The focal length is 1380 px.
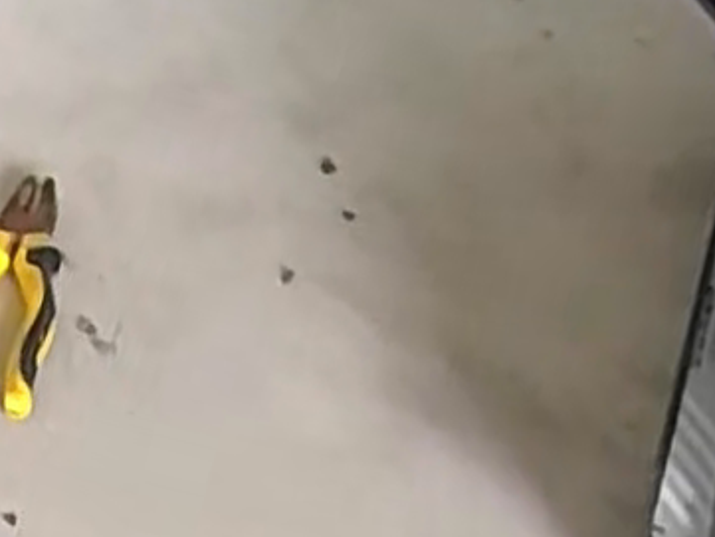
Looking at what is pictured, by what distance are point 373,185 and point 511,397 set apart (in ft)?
0.685

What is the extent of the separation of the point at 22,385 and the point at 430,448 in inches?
7.85

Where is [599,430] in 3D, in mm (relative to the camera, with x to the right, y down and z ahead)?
(112, 78, 688)

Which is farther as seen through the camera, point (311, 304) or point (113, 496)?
point (311, 304)

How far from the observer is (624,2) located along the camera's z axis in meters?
0.994

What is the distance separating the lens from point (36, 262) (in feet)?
2.432

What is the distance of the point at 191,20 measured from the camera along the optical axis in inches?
43.48

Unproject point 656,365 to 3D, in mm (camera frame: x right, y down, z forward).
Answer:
(139, 48, 698)

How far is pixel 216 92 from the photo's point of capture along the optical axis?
1.005 metres

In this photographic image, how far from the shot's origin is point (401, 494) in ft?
2.141

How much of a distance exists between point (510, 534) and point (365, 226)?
23.9cm

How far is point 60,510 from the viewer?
0.619 m

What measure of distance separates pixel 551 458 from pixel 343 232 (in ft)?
0.633

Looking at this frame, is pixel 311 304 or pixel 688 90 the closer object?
pixel 311 304

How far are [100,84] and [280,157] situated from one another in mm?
122

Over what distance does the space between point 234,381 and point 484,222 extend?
0.591ft

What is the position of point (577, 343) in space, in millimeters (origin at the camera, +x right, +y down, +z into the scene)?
(107, 38, 722)

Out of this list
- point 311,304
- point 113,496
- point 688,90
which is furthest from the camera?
point 688,90

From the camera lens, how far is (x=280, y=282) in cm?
76.9

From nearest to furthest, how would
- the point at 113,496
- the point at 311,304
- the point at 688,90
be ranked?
1. the point at 113,496
2. the point at 311,304
3. the point at 688,90

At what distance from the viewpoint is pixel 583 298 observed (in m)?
0.739

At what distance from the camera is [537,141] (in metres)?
0.912
